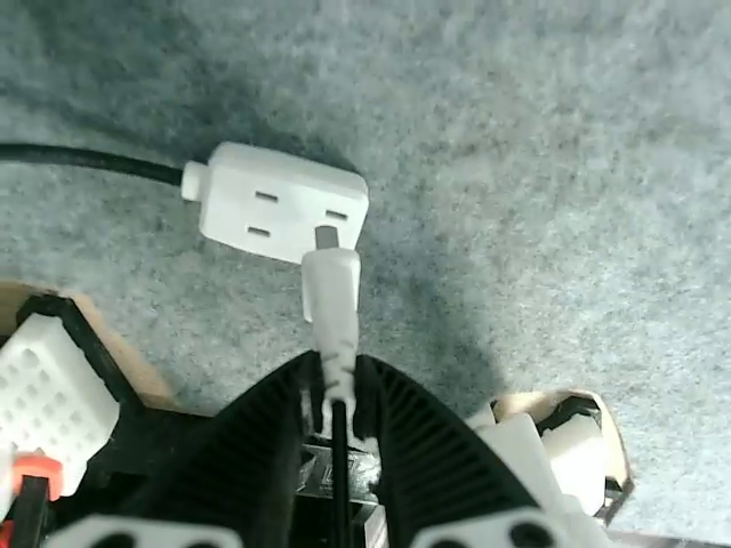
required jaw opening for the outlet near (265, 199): 0.032 m
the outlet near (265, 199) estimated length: 0.056 m
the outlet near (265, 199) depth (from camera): 0.155 m
